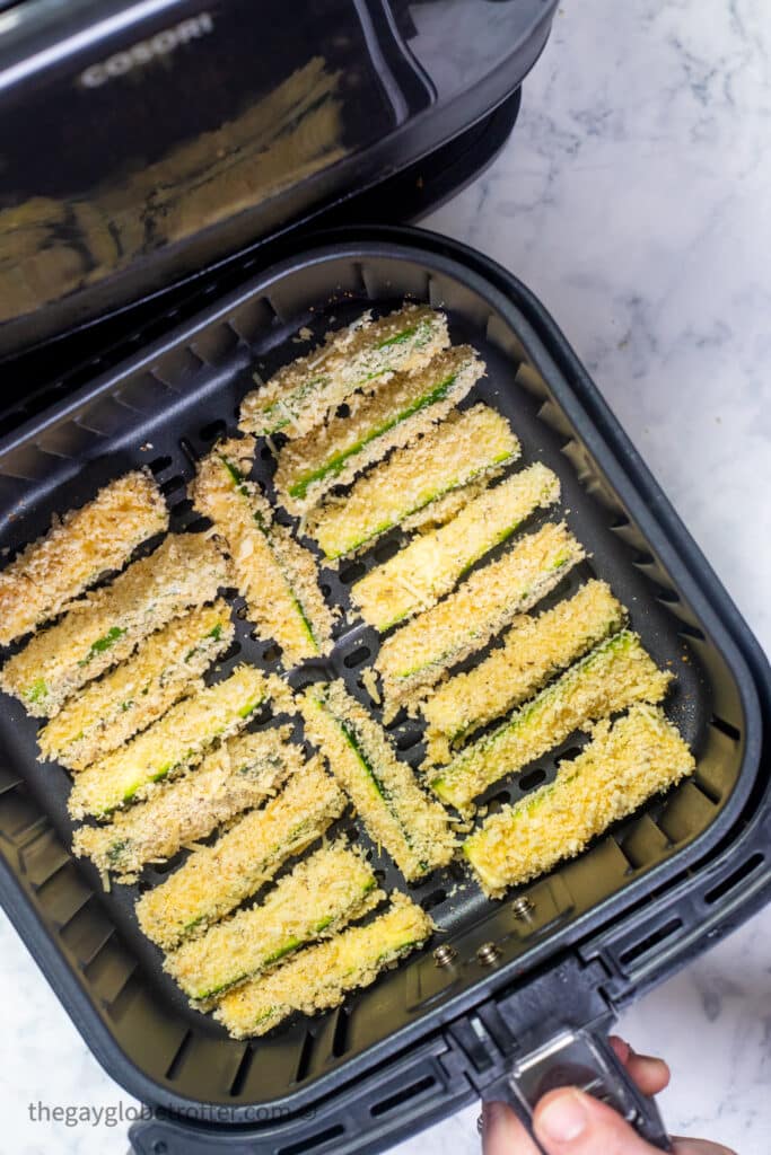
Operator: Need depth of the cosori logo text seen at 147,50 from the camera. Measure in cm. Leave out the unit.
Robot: 36.6
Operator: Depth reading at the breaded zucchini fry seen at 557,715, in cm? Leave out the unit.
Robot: 52.7
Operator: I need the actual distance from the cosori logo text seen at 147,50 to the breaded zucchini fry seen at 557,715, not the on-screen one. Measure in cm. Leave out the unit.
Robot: 29.0
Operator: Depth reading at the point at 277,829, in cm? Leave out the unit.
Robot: 53.2
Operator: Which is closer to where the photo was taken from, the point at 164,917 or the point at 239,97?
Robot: point at 239,97
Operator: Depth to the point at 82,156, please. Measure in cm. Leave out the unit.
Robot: 37.8
